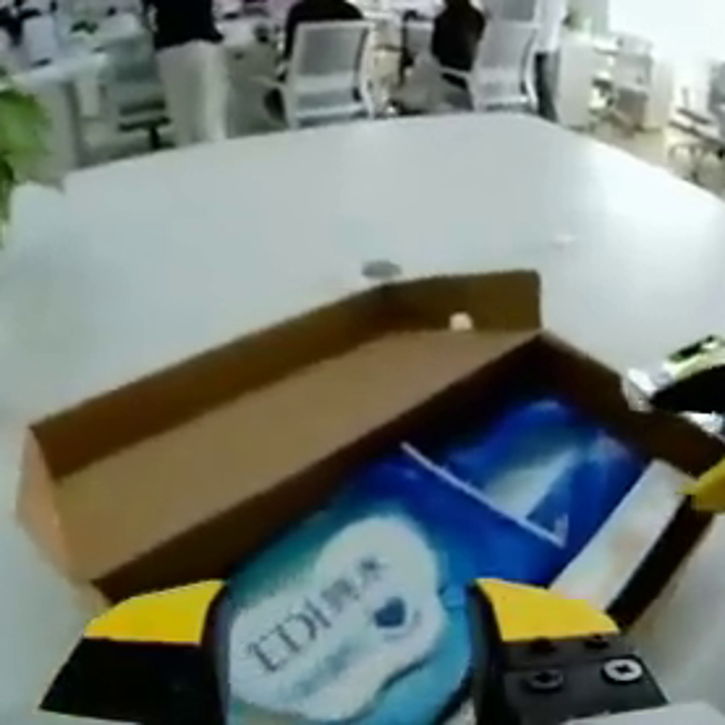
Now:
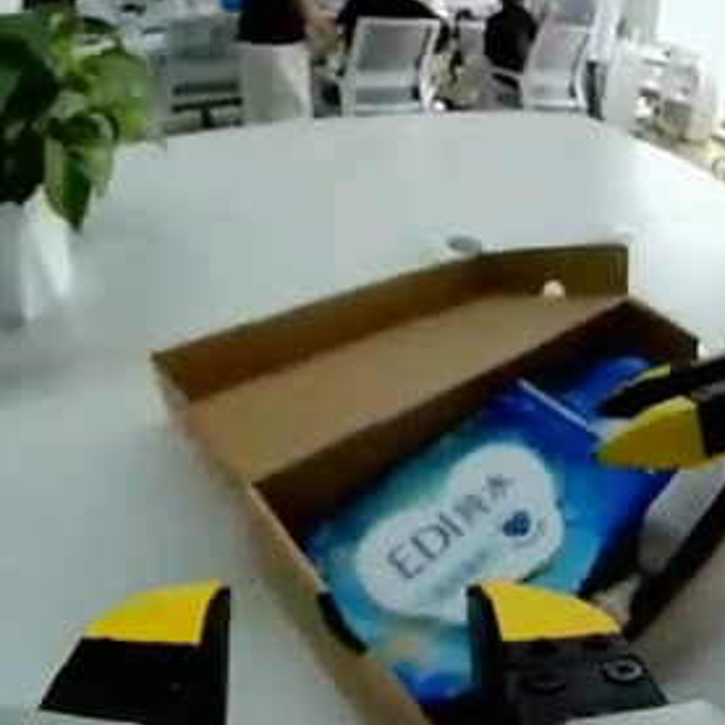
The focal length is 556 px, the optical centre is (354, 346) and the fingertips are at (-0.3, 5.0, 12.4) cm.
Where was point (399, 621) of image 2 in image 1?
[261, 715]
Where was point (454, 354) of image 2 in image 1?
[348, 406]
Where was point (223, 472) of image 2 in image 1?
[67, 568]
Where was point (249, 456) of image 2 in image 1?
[101, 545]
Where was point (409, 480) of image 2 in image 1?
[274, 564]
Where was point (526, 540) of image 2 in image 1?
[400, 631]
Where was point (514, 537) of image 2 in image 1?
[387, 629]
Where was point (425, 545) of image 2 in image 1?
[290, 636]
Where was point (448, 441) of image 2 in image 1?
[319, 517]
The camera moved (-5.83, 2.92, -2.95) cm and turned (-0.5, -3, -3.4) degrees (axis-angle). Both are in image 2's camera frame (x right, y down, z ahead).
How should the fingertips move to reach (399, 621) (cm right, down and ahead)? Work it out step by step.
Match in image 1: (261, 715)
Lens distortion: too large to triangulate
Estimated depth ≈ 22.9 cm
Right of the camera ≈ 2.0 cm
Down from the camera ≈ 12.4 cm
From the fingertips = (right, down, depth) − fingertips = (2.0, 12.4, 22.9) − (-0.3, 5.0, 12.4) = (2.3, 7.4, 10.5) cm
Between the fingers? no
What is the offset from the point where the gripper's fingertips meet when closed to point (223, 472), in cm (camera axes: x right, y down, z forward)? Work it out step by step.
Match in image 1: (67, 568)
Lens distortion: too large to triangulate
Estimated depth ≈ 24.3 cm
Right of the camera ≈ -5.9 cm
Down from the camera ≈ 5.7 cm
From the fingertips = (right, down, depth) − fingertips = (-5.9, 5.7, 24.3) − (-0.3, 5.0, 12.4) = (-5.6, 0.7, 11.9) cm
Between the fingers? no
